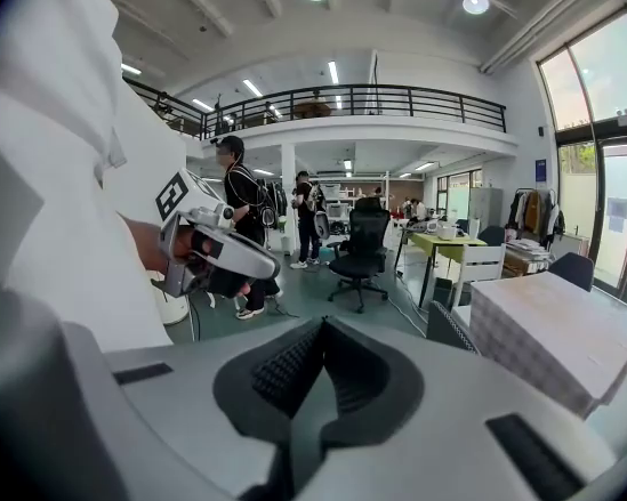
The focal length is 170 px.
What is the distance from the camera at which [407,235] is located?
200.5 centimetres

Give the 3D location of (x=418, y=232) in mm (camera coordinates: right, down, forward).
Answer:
(1251, -203, 1840)

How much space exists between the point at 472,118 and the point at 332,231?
14.004 feet

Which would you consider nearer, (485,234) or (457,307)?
(457,307)

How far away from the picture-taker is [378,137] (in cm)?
284.3

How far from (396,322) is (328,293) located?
890 millimetres

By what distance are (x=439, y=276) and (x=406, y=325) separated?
137.8 centimetres

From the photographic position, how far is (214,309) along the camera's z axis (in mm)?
1838

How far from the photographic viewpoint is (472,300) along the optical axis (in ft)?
1.999

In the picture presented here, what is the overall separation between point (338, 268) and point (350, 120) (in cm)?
292.0

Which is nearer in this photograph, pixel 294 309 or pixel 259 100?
pixel 294 309

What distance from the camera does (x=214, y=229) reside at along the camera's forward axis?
0.625 feet

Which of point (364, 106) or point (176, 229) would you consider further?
point (364, 106)

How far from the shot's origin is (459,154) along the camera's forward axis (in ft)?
11.788

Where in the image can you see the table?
(560, 345)

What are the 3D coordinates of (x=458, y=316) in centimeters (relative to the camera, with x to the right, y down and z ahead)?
(90.8, 44.6, 86.4)

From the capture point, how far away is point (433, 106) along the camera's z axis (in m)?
2.509

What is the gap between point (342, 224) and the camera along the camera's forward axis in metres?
3.845
